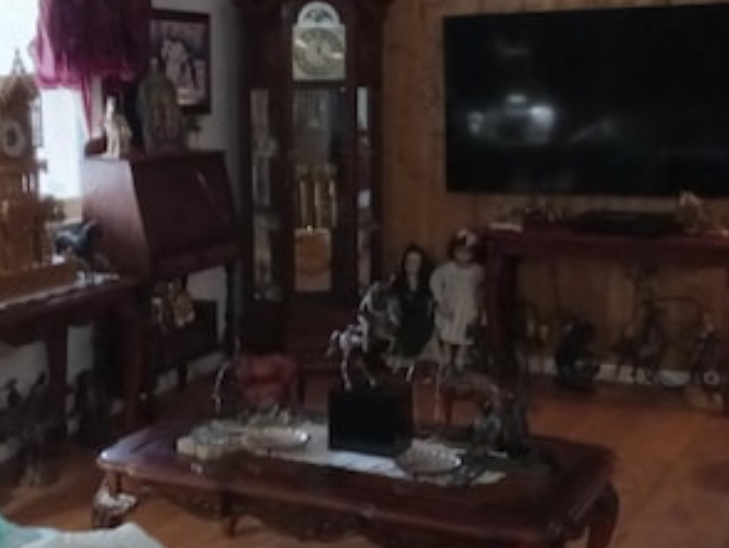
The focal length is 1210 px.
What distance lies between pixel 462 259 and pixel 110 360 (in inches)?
66.7

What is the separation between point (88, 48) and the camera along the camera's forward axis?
14.9 feet

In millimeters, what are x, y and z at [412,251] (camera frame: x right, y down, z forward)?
(223, -107, 5743)

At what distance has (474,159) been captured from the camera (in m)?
5.65

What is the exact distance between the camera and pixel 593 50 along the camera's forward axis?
535cm

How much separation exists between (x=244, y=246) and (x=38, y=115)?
1.67 m

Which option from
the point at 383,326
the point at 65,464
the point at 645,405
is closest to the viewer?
the point at 383,326

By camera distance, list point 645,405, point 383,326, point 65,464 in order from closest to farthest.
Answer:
point 383,326 < point 65,464 < point 645,405

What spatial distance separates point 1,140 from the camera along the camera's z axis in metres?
4.07

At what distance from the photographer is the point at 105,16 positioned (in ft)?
15.1

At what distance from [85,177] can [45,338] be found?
81 cm

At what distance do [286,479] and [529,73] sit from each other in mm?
3100

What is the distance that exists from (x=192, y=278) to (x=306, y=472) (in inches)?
109

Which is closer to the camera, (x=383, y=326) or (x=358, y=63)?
(x=383, y=326)

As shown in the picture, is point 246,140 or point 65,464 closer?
point 65,464

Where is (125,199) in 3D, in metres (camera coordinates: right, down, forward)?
(-0.94, -0.29, 4.70)

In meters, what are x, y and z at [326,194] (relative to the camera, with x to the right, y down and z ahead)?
(-0.19, -0.38, 5.73)

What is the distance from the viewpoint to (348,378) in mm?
3139

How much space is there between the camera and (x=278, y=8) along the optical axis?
5.55 m

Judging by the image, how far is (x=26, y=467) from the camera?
14.1 ft

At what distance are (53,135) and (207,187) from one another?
0.70 metres

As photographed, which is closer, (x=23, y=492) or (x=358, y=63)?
(x=23, y=492)

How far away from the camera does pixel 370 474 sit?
2.89 metres
